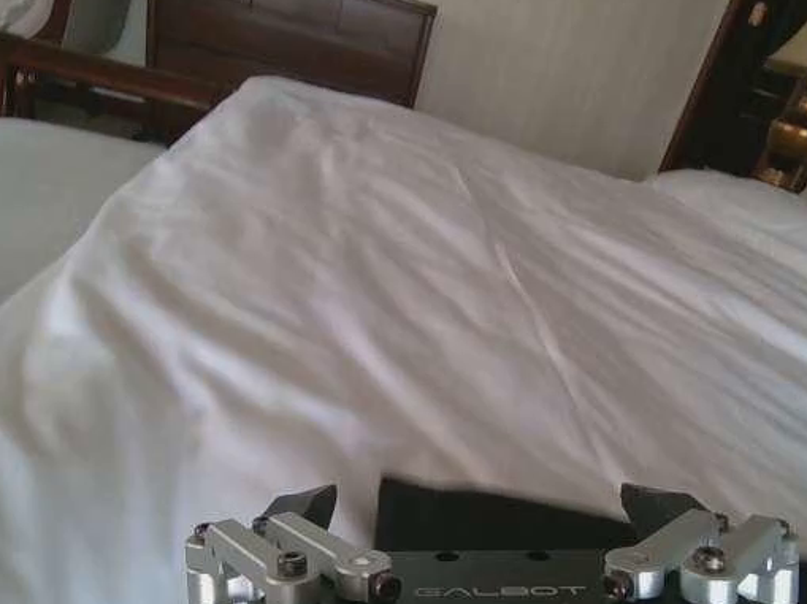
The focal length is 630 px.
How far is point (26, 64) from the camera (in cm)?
129.5
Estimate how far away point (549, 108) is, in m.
3.434
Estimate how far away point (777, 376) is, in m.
0.662
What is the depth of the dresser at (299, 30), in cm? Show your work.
Real size ≈ 115.5 cm
Edge pixels: (150, 18), (428, 41)
Size in pixels = sqrt((428 - 150)^2 + (41 - 18)^2) = 279 px
Depth = focal length * real size / size in pixels = 630 * 115.5 / 279 = 260.8 cm
